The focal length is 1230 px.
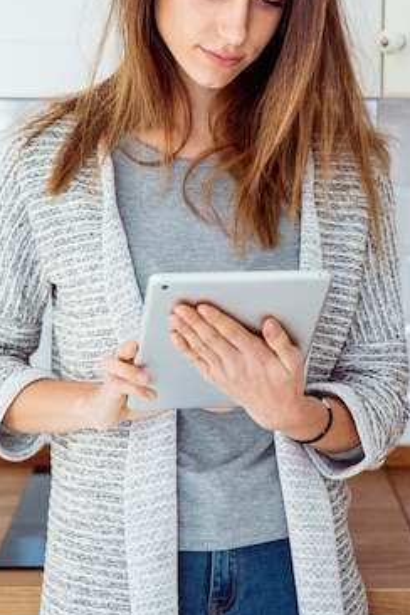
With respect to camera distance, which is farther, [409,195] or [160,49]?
[409,195]

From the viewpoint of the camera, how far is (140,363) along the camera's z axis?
1.18m

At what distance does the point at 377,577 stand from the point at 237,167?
57cm

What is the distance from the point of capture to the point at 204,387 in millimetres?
1219

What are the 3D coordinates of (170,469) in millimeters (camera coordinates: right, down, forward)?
(-35, 165, 1277)

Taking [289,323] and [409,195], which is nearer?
[289,323]

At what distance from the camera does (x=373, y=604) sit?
156 cm

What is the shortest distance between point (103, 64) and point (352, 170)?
1.25 ft

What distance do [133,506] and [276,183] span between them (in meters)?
0.38

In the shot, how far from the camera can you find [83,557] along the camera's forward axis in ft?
4.40

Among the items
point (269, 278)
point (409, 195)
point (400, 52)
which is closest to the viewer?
point (269, 278)

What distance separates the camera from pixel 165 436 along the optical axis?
4.20 ft

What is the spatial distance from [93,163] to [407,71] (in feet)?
1.53

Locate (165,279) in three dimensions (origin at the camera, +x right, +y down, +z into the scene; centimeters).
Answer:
(-3, -2, 107)

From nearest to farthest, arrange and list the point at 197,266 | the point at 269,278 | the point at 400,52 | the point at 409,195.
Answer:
1. the point at 269,278
2. the point at 197,266
3. the point at 400,52
4. the point at 409,195

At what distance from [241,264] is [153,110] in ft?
0.68

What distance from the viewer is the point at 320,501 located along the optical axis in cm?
131

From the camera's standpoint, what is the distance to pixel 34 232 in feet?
4.37

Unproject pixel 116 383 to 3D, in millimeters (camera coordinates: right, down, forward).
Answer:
(-84, 73, 1185)

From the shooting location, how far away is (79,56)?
160cm

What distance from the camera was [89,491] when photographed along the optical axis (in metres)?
1.34

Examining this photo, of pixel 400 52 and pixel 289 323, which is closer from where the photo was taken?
pixel 289 323

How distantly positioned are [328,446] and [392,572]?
1.21 feet
